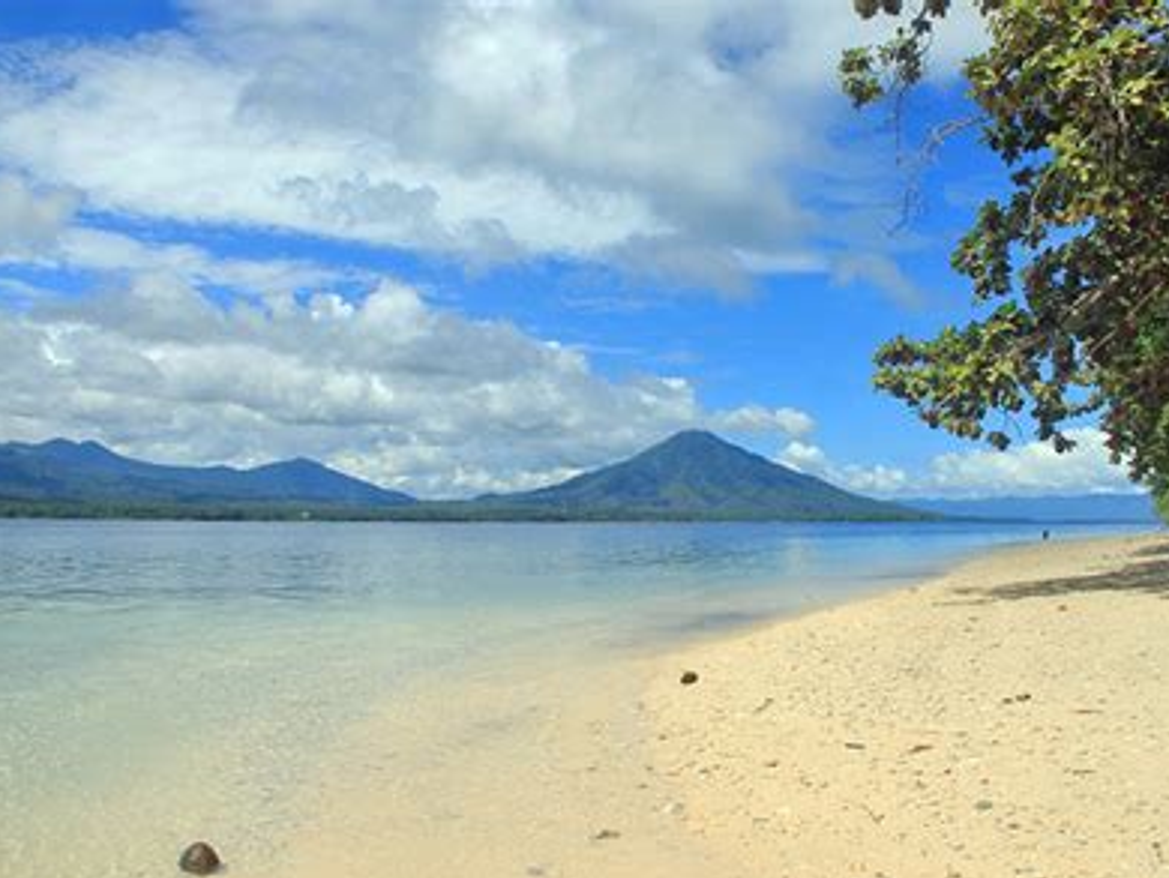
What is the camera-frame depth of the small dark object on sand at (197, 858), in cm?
743.9
